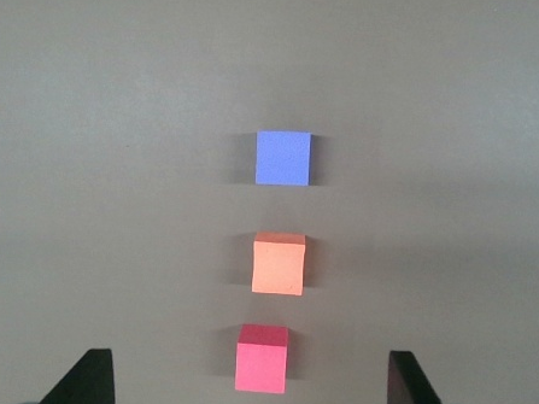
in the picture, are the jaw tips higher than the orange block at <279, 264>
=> No.
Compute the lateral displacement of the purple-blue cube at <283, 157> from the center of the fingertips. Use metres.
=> About 0.014m right.
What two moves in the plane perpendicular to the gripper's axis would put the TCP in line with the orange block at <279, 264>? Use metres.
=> Go 0.009m right and 0.045m down.
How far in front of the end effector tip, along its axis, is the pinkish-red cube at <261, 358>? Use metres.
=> 0.393m in the pointing direction.
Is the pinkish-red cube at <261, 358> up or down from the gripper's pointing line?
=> The gripper should go down.
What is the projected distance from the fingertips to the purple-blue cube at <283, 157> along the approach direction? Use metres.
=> 0.378m from the fingertips.
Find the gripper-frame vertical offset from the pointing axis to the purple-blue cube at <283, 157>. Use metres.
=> Move the gripper 0.080m up.
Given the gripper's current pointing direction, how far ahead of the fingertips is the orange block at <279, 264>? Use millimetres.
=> 382mm ahead.
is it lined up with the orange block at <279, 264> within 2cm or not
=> No
